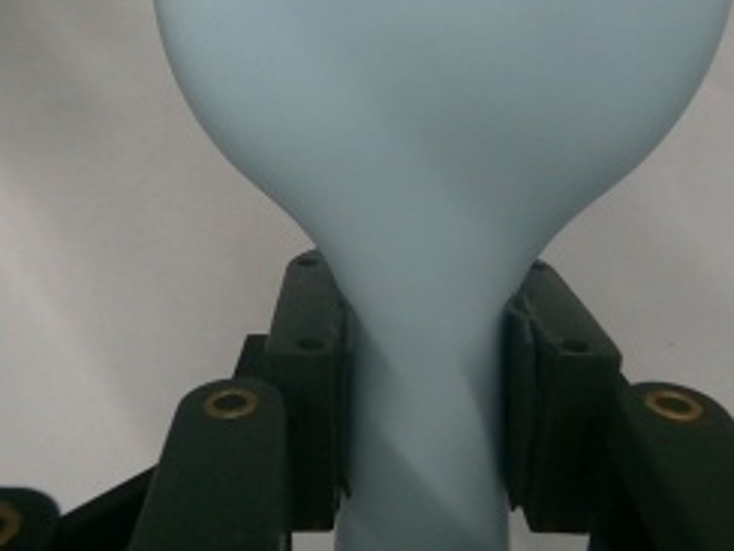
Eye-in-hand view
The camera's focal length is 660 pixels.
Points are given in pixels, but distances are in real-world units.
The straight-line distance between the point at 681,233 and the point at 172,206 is 0.14 meters.
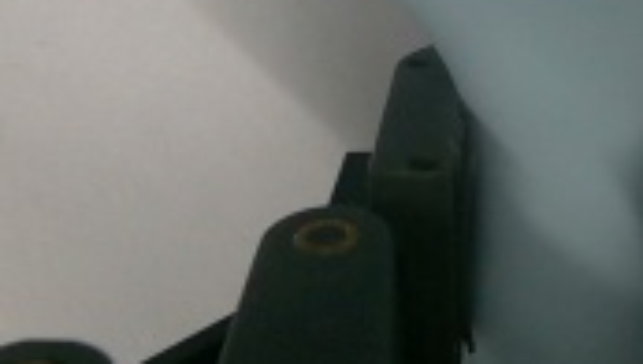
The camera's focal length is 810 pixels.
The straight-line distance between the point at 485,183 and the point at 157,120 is 0.06 meters.
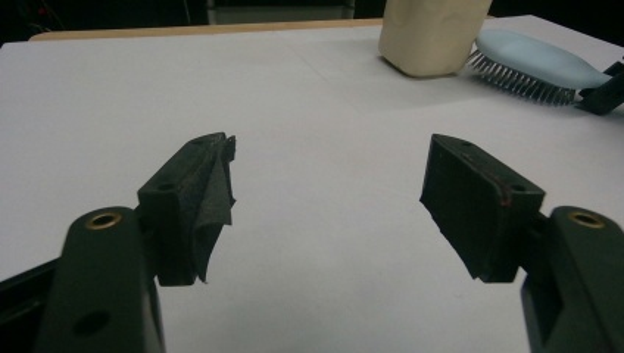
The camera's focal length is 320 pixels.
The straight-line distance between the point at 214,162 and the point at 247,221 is 0.08 meters.
